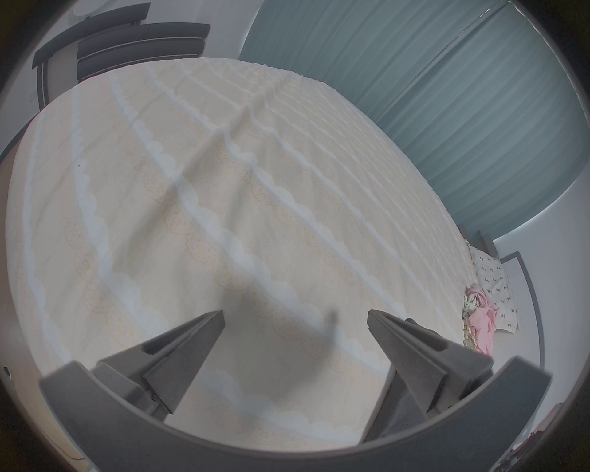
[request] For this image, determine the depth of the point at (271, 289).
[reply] ~115 mm
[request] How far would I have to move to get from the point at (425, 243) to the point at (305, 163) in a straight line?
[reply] ~340 mm
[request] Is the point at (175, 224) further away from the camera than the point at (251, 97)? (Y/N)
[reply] N
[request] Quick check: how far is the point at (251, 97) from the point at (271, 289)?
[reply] ~315 mm
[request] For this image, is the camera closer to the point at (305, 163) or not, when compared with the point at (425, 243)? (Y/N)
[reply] Y
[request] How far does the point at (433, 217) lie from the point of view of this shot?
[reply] ~482 mm
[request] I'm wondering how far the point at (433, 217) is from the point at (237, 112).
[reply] ~683 mm
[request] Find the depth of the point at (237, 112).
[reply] ~183 mm
